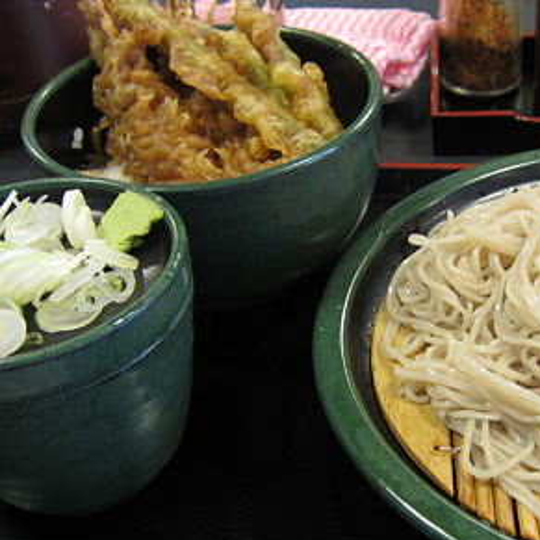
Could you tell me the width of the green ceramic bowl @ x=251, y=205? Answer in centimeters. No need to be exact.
Approx. 13 centimeters.
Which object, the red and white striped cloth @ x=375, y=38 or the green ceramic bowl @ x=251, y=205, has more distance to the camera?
The red and white striped cloth.
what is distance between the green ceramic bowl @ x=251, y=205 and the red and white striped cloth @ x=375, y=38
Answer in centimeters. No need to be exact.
Approx. 29 centimeters.
